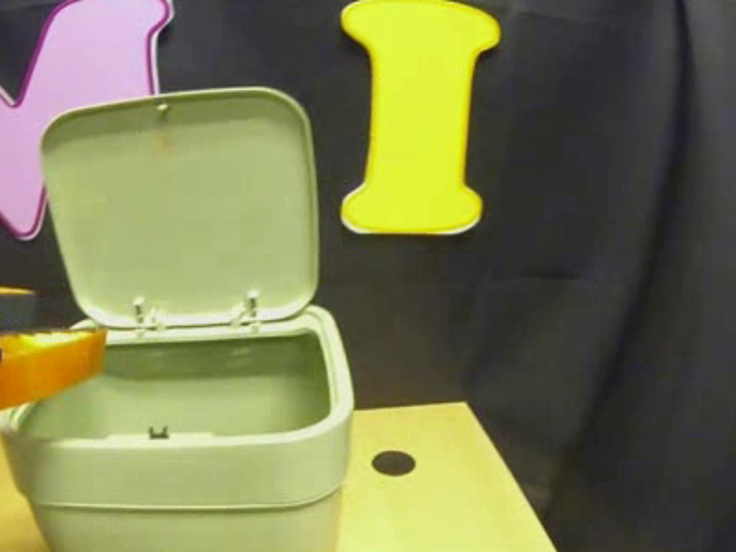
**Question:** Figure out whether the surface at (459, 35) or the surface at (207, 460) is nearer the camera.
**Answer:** the surface at (207, 460)

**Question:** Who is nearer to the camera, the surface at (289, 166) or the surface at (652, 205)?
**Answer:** the surface at (289, 166)

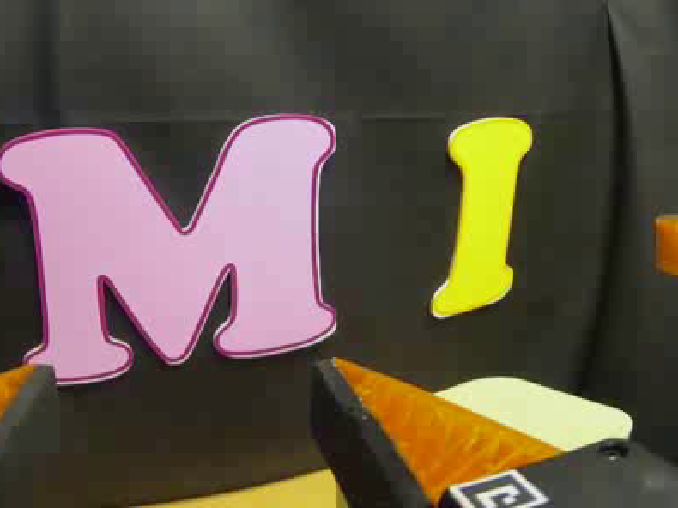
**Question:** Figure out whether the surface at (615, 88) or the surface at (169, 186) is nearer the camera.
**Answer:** the surface at (169, 186)

